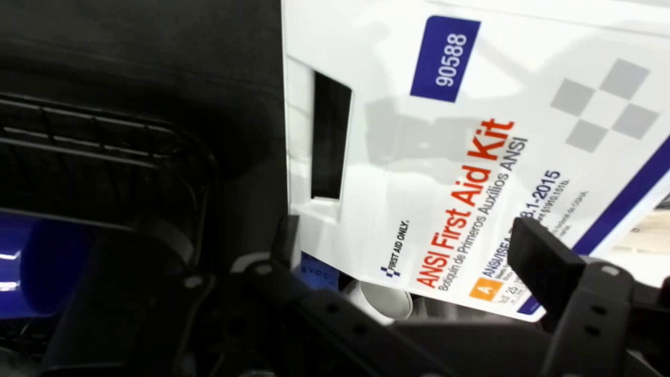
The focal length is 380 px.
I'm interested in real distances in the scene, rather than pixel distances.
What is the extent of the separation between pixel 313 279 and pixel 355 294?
4.8cm

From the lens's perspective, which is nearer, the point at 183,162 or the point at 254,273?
the point at 254,273

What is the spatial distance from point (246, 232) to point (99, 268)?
0.533 feet

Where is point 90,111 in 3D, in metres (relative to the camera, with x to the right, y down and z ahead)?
(-0.131, -0.042, 0.206)

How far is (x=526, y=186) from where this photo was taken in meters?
0.210

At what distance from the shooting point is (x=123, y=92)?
0.813ft

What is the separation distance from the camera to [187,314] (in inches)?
3.63

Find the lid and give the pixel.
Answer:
(445, 157)

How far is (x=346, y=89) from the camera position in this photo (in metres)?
0.239

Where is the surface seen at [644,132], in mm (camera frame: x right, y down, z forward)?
(142, -26, 178)

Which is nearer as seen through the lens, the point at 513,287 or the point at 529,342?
the point at 529,342

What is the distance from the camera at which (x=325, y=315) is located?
0.285 ft

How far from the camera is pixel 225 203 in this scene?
1.038ft

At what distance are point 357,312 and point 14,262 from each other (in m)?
0.220

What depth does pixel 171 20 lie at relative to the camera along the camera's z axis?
0.707ft

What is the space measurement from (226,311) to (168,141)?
13.6 cm

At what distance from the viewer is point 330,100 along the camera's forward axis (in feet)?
0.800

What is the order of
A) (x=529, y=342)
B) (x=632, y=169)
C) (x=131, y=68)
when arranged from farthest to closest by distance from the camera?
(x=131, y=68), (x=632, y=169), (x=529, y=342)
